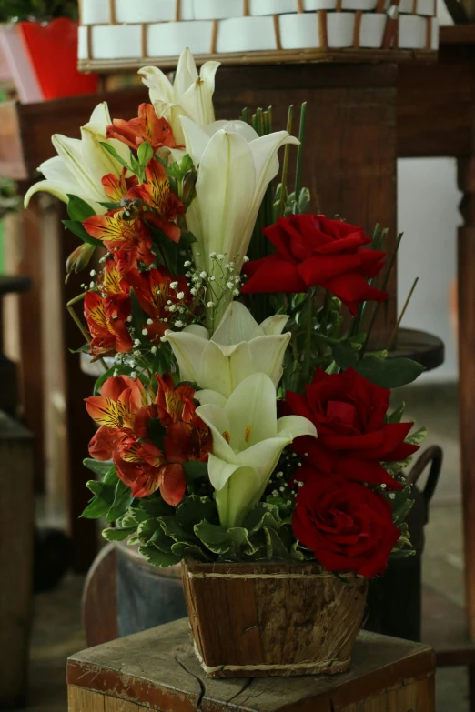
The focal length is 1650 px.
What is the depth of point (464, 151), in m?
1.96
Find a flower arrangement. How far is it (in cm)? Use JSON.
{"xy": [229, 342], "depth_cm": 130.2}
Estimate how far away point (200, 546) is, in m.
1.30
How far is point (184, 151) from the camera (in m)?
1.32
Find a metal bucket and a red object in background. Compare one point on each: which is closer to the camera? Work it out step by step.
Metal bucket: at (405, 571), depth ≈ 173.7 cm
Red object in background: at (56, 57), depth ≈ 206.3 cm
Depths: 173.7 < 206.3
Closer to the camera: metal bucket
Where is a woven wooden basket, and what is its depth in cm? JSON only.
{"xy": [272, 617], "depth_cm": 129.4}
